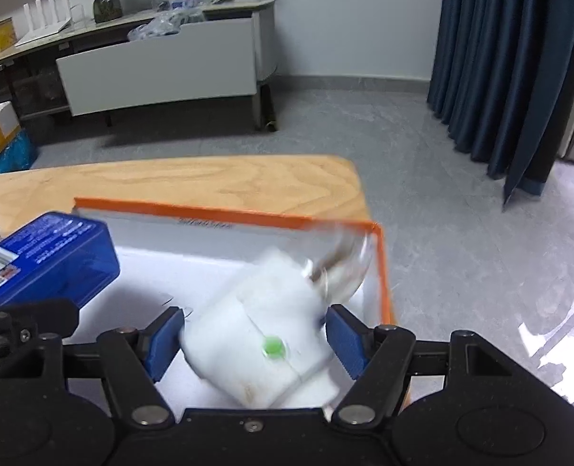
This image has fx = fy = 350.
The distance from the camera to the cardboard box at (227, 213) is 227mm.
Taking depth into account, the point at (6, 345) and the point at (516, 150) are 1102mm apart.
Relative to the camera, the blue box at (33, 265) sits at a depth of 122mm.
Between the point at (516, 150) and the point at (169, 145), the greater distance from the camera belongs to the point at (169, 145).
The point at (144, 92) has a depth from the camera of 937mm.
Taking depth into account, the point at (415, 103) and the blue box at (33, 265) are 1550mm apart.
